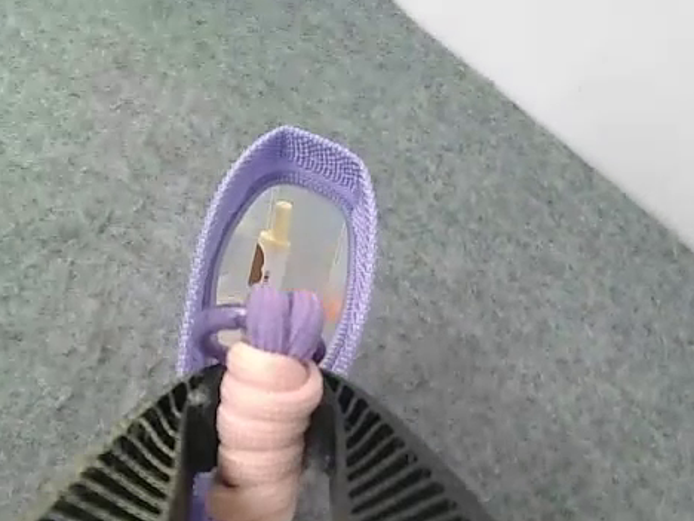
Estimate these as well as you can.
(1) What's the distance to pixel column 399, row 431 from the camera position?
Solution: 110mm.
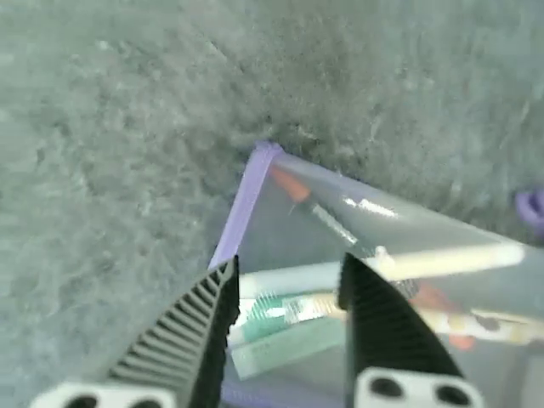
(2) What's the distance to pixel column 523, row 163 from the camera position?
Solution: 217mm.
